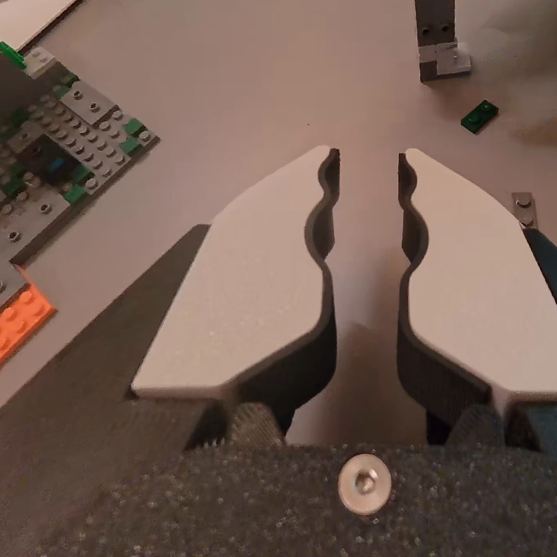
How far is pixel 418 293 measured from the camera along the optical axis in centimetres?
7.7

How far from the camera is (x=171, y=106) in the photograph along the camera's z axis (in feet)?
0.753

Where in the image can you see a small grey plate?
(524, 209)

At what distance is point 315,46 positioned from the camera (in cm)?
21.3

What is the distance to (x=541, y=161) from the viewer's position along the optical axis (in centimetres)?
15.4

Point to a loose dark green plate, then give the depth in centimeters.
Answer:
(479,116), 16.4 centimeters

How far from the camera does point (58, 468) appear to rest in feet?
0.219

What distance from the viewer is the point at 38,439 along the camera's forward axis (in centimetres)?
7.0

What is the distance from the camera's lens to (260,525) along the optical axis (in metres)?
0.054

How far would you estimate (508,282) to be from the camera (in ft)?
0.248
